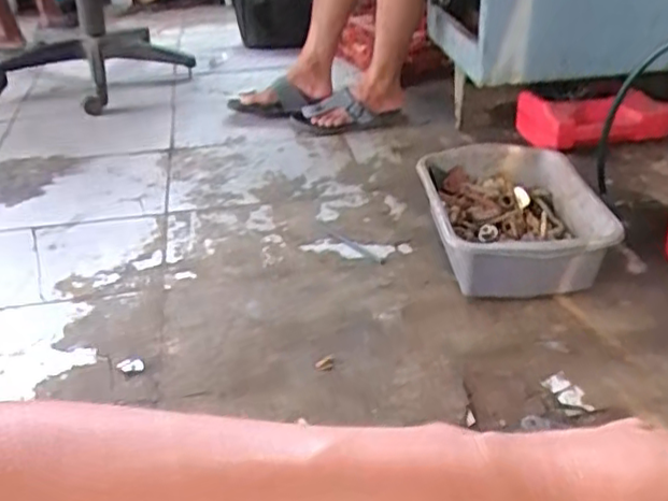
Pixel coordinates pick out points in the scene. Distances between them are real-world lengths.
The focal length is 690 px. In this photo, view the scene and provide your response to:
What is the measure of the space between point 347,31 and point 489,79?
43.1cm

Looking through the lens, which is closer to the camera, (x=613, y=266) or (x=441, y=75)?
(x=613, y=266)

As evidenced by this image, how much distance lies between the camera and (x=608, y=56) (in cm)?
116.9

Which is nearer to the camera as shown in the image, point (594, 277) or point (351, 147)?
point (594, 277)

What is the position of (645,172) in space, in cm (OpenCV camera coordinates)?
(55.7, -13.9, 123.0)

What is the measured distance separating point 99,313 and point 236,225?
0.273 m

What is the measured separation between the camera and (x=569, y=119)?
1.222m

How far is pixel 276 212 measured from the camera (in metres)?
1.198

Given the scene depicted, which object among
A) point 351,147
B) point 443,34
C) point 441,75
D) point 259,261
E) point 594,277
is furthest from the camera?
point 441,75

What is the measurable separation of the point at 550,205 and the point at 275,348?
1.605ft

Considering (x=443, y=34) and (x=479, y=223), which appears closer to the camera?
(x=479, y=223)

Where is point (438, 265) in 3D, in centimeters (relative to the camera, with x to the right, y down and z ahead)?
(16.0, 2.2, 105.9)

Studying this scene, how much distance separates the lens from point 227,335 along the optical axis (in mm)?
983

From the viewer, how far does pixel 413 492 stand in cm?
23.1

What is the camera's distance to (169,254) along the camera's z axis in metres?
1.109

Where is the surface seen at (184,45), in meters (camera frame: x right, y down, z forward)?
(-0.312, -0.428, 1.439)

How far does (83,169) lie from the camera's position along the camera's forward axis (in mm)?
1289

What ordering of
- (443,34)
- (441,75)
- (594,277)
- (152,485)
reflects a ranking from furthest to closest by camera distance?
(441,75) → (443,34) → (594,277) → (152,485)

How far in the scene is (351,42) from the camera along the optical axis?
4.960 feet

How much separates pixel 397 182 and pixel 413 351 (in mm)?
415

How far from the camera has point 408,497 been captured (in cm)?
23.1

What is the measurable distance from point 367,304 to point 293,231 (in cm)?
21.6

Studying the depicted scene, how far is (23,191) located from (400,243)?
0.687 metres
